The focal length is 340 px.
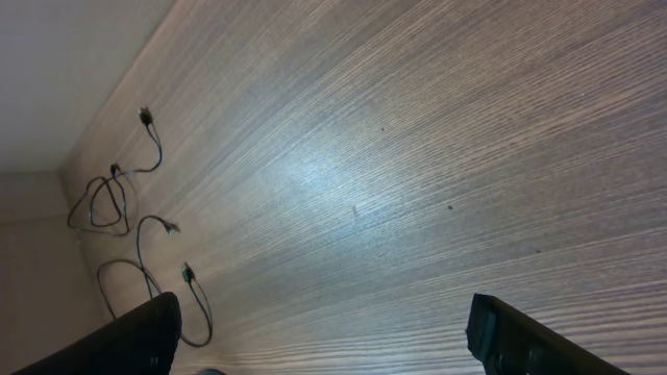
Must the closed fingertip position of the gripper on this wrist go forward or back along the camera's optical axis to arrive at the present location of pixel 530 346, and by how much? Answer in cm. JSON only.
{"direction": "back", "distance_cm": 2.6}

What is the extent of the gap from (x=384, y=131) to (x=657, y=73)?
195 millimetres

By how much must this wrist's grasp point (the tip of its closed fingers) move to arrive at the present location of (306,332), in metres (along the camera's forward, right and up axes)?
(0.323, -0.029, -0.146)

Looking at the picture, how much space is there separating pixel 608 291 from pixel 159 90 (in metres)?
0.592

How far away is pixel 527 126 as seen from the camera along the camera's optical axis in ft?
0.858

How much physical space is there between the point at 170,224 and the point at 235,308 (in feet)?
0.600

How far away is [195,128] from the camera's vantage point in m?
0.488

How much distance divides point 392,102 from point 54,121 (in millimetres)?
648

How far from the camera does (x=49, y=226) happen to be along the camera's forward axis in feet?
2.459

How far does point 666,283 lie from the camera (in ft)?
0.751

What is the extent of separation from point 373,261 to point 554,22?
0.256 metres

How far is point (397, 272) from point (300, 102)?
0.689 feet

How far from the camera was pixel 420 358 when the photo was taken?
0.337 meters

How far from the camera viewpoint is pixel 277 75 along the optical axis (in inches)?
15.42

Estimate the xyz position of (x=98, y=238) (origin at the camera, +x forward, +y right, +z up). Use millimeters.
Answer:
(718, -497, -110)

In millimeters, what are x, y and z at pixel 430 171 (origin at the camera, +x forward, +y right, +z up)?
(308, 92, 14)

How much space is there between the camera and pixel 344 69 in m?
0.343

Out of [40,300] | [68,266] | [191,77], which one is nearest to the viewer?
[191,77]

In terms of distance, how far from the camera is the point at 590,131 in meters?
0.241

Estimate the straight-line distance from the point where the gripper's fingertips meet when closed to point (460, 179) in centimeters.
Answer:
23.3

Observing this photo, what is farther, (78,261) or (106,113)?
(78,261)

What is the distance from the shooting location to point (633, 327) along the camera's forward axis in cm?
24.2

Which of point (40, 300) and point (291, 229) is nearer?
point (291, 229)

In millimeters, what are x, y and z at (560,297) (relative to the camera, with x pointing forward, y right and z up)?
(264, 181, -87)

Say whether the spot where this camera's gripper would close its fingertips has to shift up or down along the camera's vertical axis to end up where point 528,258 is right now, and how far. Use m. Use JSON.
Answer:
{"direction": "down", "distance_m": 0.024}

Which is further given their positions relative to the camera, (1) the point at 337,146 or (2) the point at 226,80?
(2) the point at 226,80

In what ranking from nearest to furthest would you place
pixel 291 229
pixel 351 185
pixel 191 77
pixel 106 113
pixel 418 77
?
pixel 418 77, pixel 351 185, pixel 291 229, pixel 191 77, pixel 106 113
